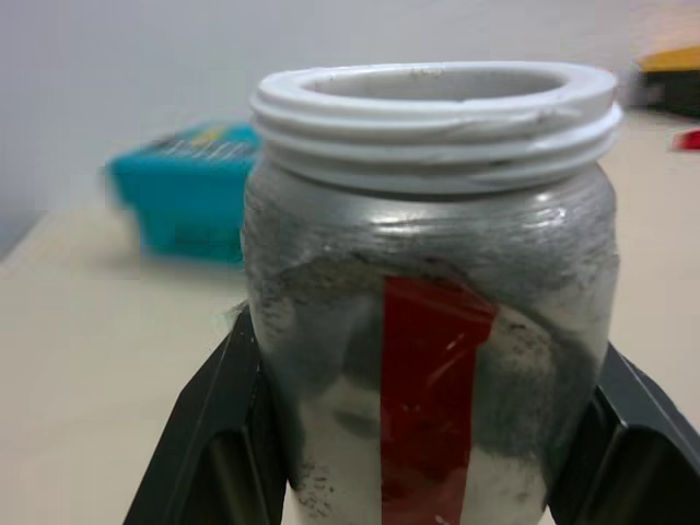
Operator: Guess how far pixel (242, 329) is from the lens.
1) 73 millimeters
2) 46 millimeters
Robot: 1)
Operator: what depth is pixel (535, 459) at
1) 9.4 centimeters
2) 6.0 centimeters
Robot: 2)
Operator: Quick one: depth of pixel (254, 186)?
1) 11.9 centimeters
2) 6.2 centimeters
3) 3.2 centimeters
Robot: 2)
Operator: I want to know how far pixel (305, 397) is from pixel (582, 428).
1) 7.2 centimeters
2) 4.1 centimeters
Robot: 2)
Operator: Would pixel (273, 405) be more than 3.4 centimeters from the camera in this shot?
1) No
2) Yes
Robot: 2)
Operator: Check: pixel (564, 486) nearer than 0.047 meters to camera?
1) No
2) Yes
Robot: 1)
